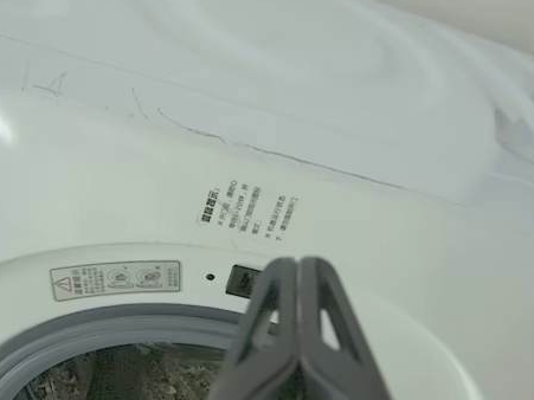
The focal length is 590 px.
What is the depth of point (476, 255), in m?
0.339
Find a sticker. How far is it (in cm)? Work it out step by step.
Location: (145, 276)
Opposite edges: (53, 284), (180, 274)
Apparent size = √((180 - 53)² + (284 - 274)²) = 127 px
Real size ≈ 8.1 cm
Depth = focal length · real size / apparent size = 590 · 8.1 / 127 = 37.6 cm
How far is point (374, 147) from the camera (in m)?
0.350
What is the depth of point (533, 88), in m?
0.639
